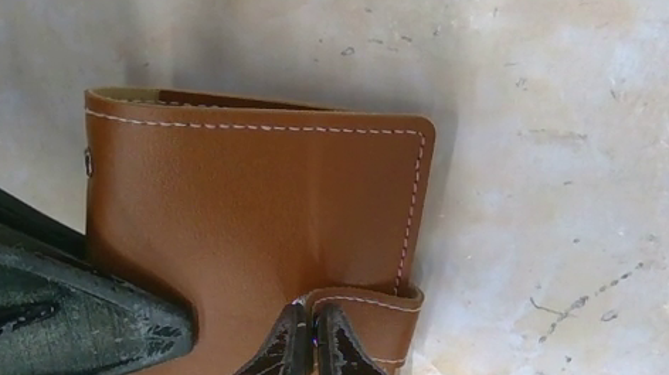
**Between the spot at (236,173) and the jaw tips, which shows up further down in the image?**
the jaw tips

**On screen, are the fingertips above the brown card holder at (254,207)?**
no

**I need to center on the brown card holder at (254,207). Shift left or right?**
left

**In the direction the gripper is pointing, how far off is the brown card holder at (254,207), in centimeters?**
1.4 centimeters

